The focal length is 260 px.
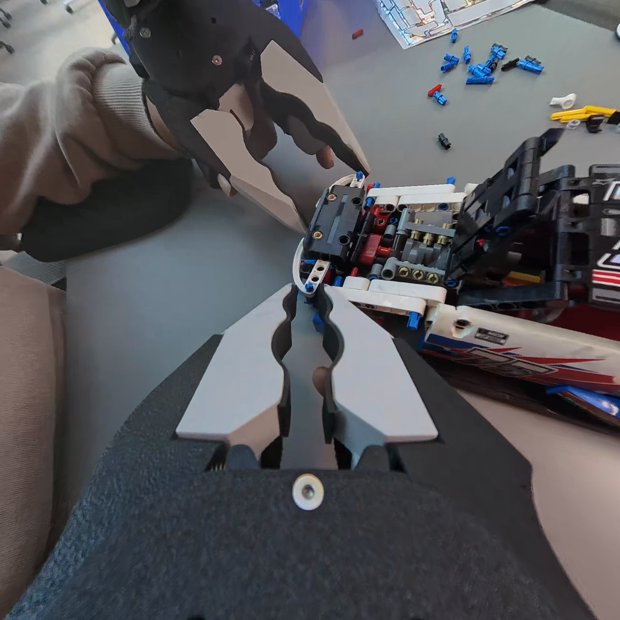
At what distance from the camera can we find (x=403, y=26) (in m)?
0.315

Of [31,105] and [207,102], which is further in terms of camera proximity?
[31,105]

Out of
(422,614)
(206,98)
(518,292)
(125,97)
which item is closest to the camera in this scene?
(422,614)

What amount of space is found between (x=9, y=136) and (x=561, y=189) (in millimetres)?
394

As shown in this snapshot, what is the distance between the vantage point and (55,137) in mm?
225

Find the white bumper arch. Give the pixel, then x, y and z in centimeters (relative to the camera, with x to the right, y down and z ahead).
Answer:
(297, 263), at (-0.8, -2.8, 15.9)

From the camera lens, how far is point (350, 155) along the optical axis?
18.2cm

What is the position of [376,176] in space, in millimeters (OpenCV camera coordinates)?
(59, -119, 231)

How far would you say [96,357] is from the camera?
20.8 cm

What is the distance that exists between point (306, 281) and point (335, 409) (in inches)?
3.76

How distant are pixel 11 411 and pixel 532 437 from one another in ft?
0.971

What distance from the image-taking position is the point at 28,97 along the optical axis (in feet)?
0.729

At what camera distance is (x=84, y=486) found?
0.554ft

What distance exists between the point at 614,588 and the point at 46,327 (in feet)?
1.191

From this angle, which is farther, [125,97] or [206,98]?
[125,97]

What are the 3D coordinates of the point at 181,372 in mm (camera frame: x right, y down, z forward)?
(-39, 19, 80)

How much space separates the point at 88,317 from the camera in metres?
0.227

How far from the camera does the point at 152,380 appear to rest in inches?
7.53
